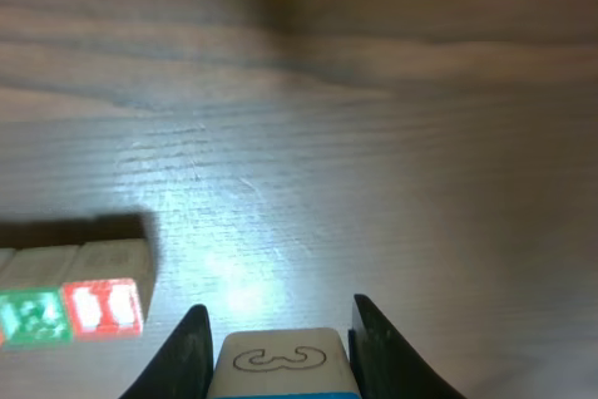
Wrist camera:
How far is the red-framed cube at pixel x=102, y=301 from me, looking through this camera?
about 0.17 m
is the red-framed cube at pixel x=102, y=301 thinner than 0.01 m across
no
